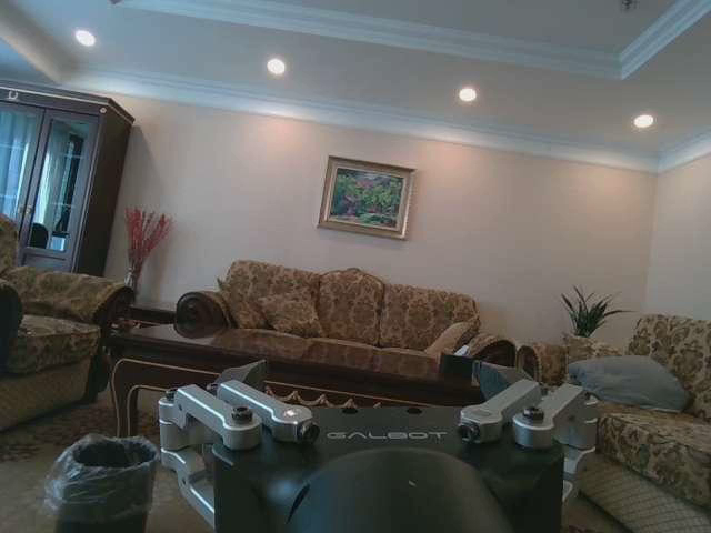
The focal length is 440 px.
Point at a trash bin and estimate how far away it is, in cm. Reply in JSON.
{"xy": [102, 481], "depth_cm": 102.3}
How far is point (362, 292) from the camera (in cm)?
338.9
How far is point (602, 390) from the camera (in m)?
1.989
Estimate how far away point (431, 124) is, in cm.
375.6
